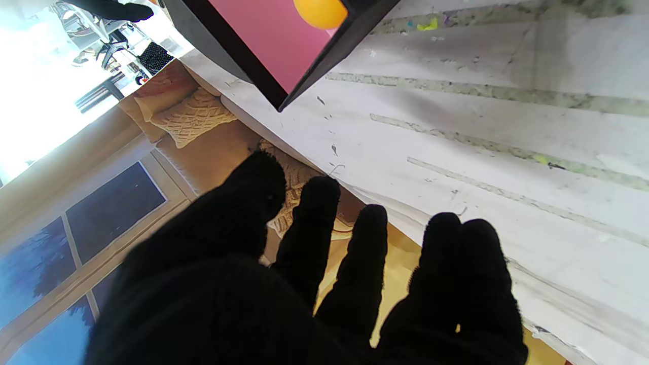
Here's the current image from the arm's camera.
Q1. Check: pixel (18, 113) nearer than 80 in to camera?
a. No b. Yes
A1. a

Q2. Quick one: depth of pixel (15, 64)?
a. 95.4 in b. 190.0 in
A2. a

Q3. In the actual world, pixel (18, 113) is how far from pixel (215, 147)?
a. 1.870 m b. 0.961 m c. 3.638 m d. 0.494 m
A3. c

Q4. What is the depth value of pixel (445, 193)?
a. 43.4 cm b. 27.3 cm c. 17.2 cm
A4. b

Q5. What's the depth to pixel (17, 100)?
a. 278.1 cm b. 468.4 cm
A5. a

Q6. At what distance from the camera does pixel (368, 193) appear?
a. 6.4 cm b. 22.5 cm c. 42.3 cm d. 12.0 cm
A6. c

